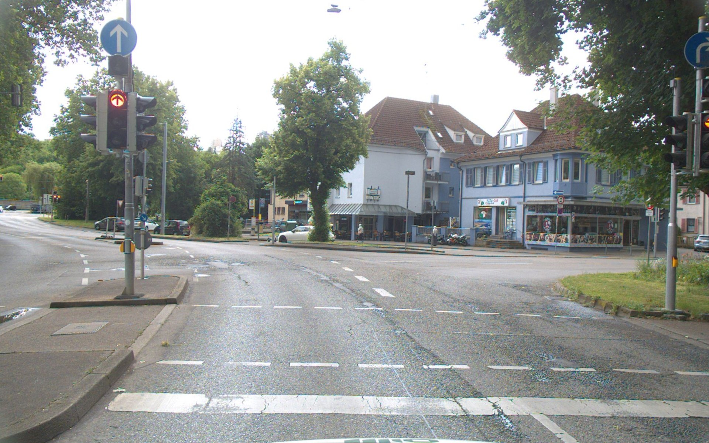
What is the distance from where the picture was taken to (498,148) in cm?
5190

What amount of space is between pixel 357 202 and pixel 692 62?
157 ft

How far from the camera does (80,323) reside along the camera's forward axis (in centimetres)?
838

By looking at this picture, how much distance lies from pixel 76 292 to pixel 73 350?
249 inches

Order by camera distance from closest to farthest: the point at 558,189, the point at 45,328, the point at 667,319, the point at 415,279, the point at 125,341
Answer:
the point at 125,341 → the point at 45,328 → the point at 667,319 → the point at 415,279 → the point at 558,189

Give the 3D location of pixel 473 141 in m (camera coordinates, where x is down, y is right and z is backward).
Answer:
(-7.72, 12.08, -63.56)

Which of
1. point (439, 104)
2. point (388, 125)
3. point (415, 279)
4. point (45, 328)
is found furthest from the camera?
point (439, 104)

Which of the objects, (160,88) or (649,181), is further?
(160,88)

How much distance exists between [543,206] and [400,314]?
38.5 m

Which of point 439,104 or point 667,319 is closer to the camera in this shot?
point 667,319

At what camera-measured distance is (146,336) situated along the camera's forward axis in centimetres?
736

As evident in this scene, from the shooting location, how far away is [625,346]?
25.7 feet

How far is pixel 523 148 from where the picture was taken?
159ft

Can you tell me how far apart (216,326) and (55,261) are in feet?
46.2

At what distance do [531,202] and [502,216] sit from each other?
5000 millimetres

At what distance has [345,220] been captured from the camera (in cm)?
6331

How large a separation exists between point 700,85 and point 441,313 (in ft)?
31.2

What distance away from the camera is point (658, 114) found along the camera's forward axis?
1437 centimetres

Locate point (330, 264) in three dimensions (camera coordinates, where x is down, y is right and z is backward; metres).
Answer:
(1.54, -1.03, -20.47)

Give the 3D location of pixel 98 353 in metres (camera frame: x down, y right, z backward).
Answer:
(1.29, -2.62, -5.95)

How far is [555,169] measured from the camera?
44.9 metres

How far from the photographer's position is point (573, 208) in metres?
43.7

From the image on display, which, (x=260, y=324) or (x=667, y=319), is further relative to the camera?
(x=667, y=319)
